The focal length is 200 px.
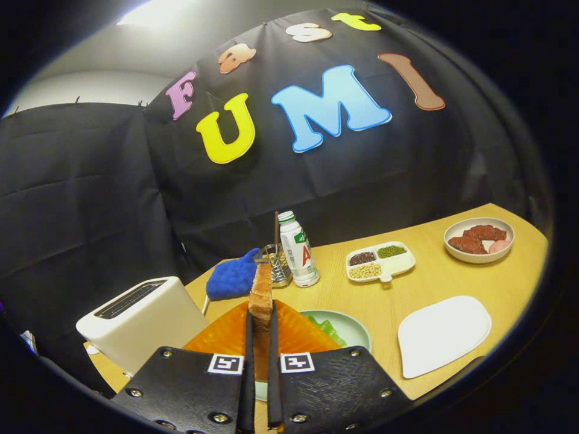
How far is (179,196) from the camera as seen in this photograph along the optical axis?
95.7cm

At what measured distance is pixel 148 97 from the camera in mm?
946

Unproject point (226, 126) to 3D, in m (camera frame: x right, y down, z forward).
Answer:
(-0.260, -0.459, 0.746)

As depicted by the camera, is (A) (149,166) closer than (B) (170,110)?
No

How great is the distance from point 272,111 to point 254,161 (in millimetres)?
239

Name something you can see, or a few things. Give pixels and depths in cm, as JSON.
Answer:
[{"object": "bottle", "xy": [299, 248], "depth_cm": 44.1}, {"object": "white toaster", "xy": [137, 319], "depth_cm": 15.8}, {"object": "blue mitt", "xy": [233, 276], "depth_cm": 47.5}, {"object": "metal rack", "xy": [277, 265], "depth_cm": 49.4}, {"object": "orange mat", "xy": [229, 334], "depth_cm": 8.4}, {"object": "pale green plate", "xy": [352, 328], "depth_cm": 23.7}]

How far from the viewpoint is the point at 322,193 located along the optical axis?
65.4cm

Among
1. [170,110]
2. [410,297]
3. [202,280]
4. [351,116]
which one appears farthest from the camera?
[170,110]

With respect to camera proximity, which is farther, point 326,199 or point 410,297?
point 326,199

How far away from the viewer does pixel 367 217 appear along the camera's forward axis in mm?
618

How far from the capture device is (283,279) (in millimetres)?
482

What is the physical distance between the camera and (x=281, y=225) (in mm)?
451

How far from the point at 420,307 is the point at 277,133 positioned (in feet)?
2.35

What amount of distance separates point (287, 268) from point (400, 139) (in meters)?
0.56

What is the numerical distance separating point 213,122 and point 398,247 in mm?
921

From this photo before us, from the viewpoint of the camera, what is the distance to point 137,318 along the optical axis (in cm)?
15.9

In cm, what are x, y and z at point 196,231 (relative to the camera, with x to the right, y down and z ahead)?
(-48.9, 8.8, 96.6)

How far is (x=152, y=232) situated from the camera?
92.9cm
